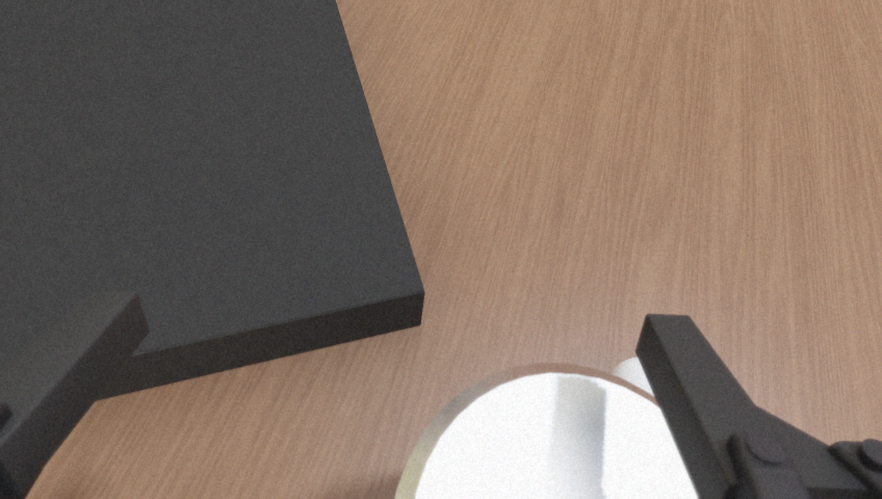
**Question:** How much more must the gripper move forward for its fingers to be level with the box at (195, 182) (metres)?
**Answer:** 0.130 m

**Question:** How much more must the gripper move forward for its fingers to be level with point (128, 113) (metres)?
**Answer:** 0.162 m

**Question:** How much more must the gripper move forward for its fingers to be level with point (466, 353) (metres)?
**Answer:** 0.098 m

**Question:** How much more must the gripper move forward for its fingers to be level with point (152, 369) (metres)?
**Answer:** 0.066 m

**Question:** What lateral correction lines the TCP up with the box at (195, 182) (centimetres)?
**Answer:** left: 10.2 cm

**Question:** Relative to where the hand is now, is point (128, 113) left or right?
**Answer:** left

